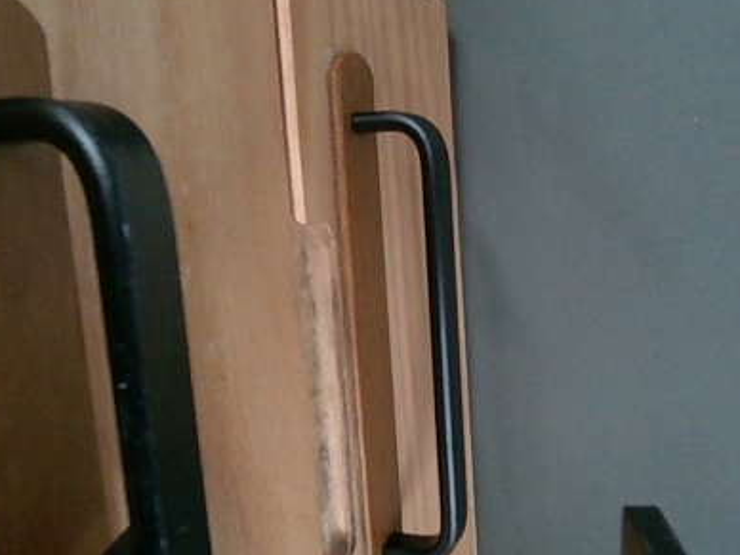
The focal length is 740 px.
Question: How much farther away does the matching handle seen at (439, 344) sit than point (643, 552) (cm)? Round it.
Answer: It's 14 cm deeper.

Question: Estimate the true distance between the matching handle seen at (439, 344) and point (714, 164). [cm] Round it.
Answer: ~17 cm

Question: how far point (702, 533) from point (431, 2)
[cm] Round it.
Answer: About 30 cm apart.

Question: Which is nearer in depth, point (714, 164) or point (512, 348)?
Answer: Point (714, 164), it seems.

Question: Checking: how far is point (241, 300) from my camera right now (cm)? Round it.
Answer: It's roughly 21 cm from the lens.

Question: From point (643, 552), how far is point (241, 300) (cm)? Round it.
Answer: Just about 13 cm.

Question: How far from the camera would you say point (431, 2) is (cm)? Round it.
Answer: It's roughly 35 cm from the lens.

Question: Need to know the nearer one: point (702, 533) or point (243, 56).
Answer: The closer one is point (243, 56).

